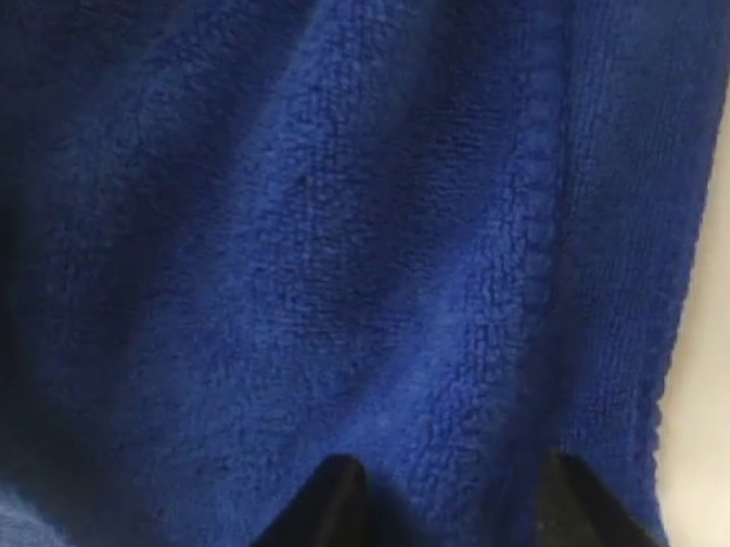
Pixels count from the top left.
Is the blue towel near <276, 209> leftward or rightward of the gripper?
Left!
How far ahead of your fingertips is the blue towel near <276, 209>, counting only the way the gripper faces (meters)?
Around 0.022 meters forward.
